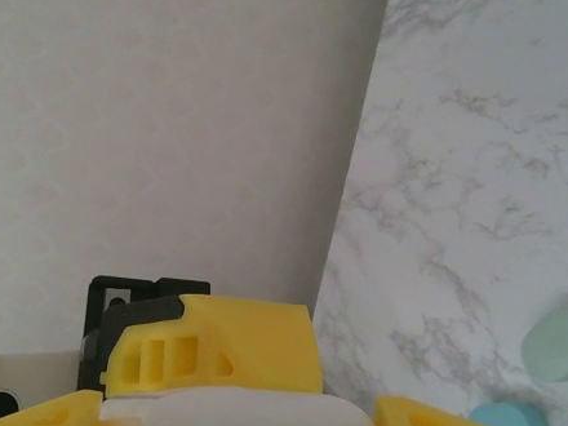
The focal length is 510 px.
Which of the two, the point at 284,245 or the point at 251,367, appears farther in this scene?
the point at 284,245

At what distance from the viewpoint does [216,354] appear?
0.363 ft

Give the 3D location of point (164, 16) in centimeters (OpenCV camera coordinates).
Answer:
(-14.5, -23.8, 60.9)

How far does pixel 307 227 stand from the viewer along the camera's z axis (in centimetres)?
75.9

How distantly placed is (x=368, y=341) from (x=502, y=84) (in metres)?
0.312

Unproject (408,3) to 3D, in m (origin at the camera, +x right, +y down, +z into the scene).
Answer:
(0.148, -0.251, 0.631)

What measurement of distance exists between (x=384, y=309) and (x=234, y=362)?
0.506m

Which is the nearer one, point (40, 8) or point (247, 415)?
point (247, 415)

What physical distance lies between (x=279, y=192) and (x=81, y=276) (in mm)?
291

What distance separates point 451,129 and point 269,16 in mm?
288

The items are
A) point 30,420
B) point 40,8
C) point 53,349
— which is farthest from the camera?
point 53,349

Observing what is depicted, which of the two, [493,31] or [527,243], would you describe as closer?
[527,243]

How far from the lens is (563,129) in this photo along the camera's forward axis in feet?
1.410

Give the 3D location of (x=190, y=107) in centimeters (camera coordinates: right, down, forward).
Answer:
(-12.0, -13.4, 64.5)

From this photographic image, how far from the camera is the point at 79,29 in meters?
0.567

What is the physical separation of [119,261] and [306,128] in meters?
0.316

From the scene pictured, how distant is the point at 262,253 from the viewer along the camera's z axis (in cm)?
73.5

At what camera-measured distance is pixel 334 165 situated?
29.92 inches

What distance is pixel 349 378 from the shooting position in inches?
24.84

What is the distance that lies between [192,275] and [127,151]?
0.628 feet

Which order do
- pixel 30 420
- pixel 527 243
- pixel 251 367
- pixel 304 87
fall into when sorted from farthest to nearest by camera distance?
pixel 304 87, pixel 527 243, pixel 251 367, pixel 30 420

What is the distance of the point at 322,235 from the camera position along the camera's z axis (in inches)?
30.44

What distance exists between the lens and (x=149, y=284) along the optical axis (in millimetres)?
180
